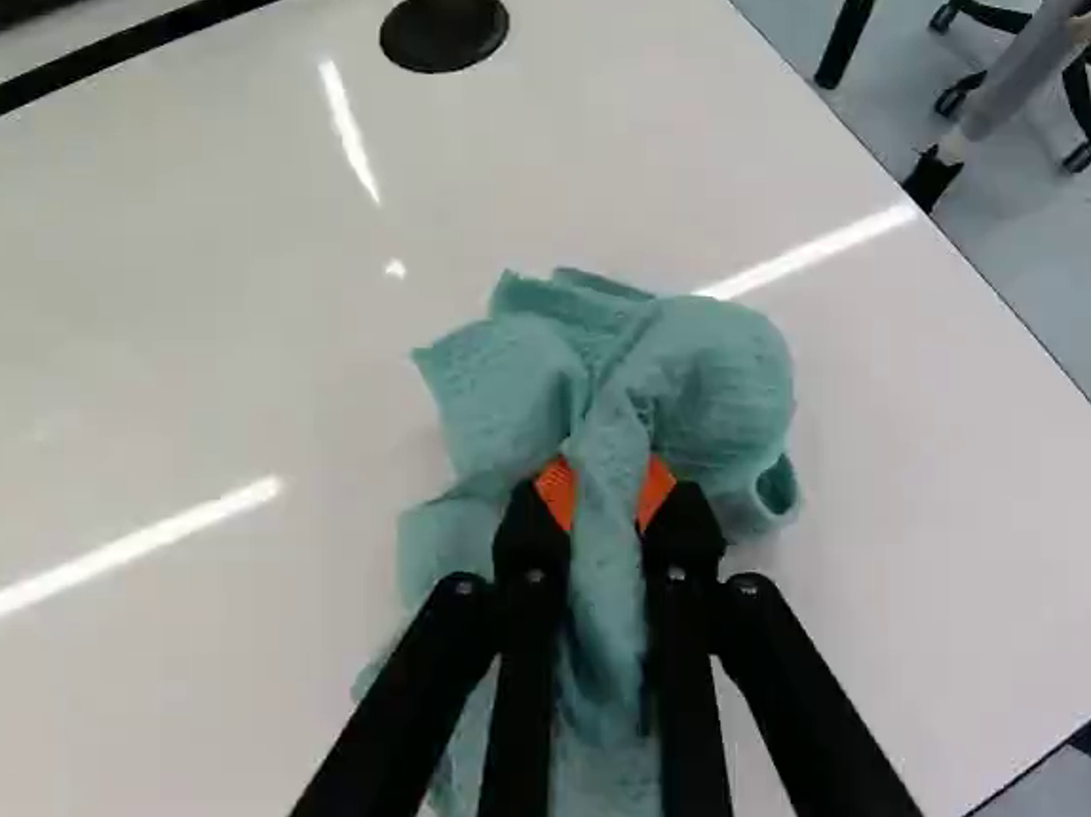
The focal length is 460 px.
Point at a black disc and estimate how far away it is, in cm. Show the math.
Pixel: (447, 27)
Edges: (380, 35), (508, 22)
Size in pixels = √((508 − 380)² + (35 − 22)²) = 129 px
True size ≈ 9.0 cm
Depth = focal length × true size ÷ size in pixels = 460 × 9.0 ÷ 129 = 32.1 cm
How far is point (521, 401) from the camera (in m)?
0.152
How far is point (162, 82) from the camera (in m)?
0.303
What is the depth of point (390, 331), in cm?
23.6
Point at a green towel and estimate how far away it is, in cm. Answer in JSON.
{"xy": [605, 373], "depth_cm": 15.1}
